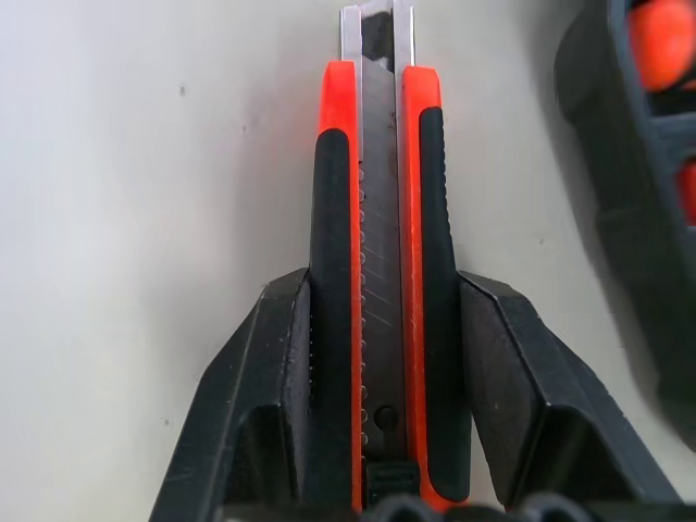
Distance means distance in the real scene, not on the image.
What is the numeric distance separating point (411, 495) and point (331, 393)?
0.082 ft

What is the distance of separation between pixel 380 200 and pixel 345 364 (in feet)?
0.123

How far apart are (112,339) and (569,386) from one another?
0.094 m

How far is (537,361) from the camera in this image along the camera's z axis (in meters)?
0.064

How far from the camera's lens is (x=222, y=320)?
0.101m

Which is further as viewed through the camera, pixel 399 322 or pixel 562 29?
pixel 562 29

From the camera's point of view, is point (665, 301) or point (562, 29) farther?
point (562, 29)

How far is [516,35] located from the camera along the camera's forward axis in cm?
11.4

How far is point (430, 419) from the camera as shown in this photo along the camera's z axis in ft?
0.274

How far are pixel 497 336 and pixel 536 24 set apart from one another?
3.63 inches

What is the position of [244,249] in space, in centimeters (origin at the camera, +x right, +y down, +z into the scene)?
(-2.5, -0.3, 10.3)

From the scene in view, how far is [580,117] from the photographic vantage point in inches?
4.14

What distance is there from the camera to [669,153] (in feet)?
0.299

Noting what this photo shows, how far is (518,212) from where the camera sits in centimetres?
10.6

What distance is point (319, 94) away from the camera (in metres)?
0.110

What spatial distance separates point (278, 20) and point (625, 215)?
9.8 cm

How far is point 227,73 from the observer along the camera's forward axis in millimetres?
110

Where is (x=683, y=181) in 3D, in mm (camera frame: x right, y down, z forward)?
(75, -18, 94)

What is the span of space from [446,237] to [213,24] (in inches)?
3.26

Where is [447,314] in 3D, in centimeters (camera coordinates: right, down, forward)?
(2.1, 1.1, 8.8)
